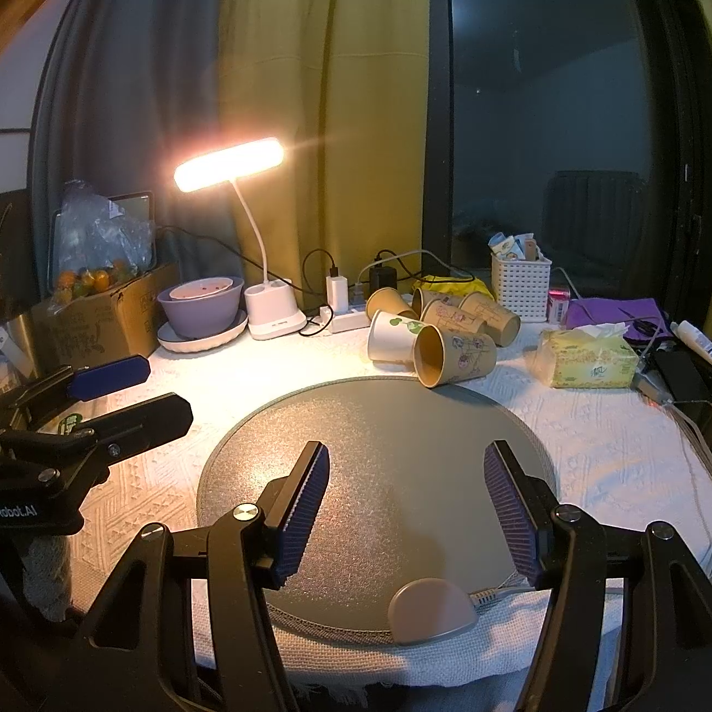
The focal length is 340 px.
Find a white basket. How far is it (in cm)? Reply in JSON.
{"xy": [521, 282], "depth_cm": 56.4}
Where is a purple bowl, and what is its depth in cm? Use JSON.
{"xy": [202, 317], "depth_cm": 47.6}
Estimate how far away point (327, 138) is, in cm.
47.5
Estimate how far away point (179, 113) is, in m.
0.401
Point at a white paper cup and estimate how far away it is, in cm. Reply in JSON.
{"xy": [390, 334], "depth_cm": 43.0}
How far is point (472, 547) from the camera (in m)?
0.206
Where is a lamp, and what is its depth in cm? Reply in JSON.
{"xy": [272, 307], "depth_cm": 56.3}
